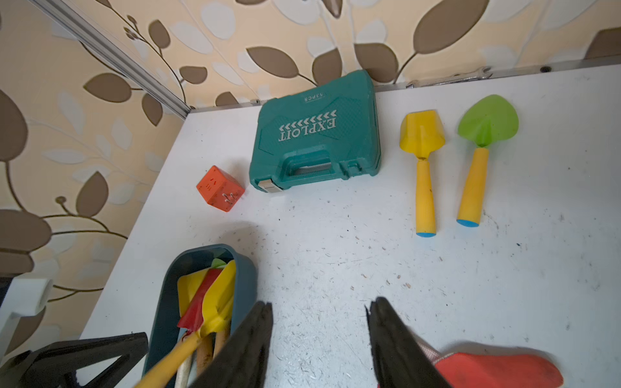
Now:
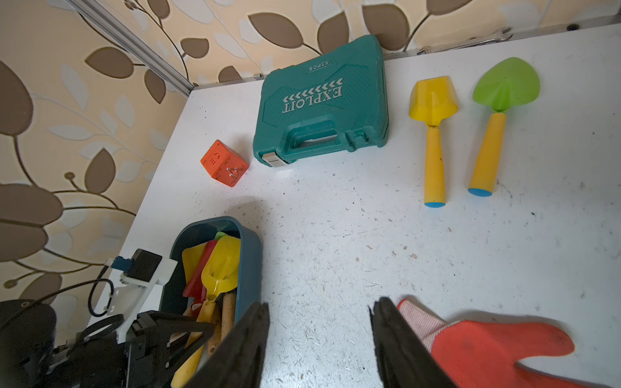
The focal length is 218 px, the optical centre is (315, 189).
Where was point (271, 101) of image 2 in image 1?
[267, 129]
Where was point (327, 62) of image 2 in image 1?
[321, 94]
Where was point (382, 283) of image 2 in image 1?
hidden
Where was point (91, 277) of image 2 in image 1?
[77, 304]
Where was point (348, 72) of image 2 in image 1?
[342, 104]
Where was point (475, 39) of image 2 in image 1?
[459, 76]
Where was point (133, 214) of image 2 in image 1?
[124, 237]
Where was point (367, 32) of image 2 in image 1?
[359, 67]
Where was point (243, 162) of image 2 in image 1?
[238, 187]
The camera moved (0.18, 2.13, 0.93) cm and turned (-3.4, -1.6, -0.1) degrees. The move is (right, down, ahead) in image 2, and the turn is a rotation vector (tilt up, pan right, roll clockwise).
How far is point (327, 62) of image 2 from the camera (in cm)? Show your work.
In image 1: (321, 94)
Lens distortion: small, but non-square pixels can throw off triangulation
Depth ≈ 39.3 cm
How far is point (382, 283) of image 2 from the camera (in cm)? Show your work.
In image 1: hidden, so can't triangulate
Depth ≈ 29.4 cm
